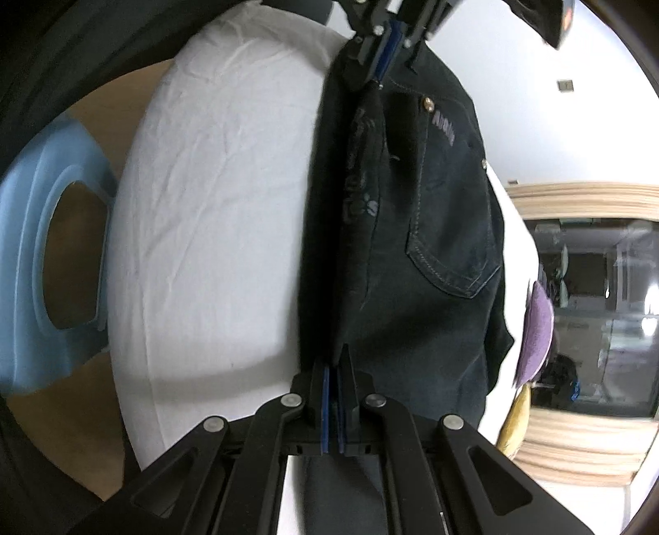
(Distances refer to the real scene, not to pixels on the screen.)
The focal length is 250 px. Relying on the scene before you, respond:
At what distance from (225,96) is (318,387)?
0.482ft

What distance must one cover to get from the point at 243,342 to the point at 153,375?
1.87 inches

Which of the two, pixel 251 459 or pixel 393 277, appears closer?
pixel 251 459

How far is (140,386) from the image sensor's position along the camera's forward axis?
8.2 centimetres

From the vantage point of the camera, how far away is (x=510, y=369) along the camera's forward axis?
27.02 inches

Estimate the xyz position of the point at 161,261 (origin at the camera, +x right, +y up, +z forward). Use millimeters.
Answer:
(-71, 10, 90)

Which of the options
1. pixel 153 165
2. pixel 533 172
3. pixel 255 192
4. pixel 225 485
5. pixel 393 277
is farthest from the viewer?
pixel 533 172

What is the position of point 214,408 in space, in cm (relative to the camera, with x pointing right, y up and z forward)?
(-5.6, -6.0, 10.5)

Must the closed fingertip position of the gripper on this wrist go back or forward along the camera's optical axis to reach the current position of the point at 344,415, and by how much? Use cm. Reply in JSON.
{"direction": "back", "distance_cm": 5.4}

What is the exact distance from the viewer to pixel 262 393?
123 mm

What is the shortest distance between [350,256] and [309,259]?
23mm

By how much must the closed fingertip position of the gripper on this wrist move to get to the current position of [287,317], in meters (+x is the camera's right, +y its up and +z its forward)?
(-0.023, 0.020, 0.002)

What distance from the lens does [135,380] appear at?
8.1cm

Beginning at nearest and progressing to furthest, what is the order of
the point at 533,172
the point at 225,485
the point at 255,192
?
1. the point at 225,485
2. the point at 255,192
3. the point at 533,172

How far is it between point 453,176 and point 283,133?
0.541 feet

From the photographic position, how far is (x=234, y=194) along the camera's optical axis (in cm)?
10.9

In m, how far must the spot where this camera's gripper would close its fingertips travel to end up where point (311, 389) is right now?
0.041

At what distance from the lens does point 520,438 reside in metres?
0.801

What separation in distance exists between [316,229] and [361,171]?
0.139ft

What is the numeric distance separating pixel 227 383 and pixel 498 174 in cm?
243.2

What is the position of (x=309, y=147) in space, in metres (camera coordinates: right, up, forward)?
(-0.012, 0.082, 0.134)

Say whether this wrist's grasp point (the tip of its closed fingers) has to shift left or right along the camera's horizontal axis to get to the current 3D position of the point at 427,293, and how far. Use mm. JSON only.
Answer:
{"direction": "right", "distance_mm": 71}

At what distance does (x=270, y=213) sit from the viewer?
0.123 metres

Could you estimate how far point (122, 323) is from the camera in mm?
79

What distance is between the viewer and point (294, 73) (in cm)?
12.2

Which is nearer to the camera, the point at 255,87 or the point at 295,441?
the point at 295,441

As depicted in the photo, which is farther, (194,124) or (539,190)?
(539,190)
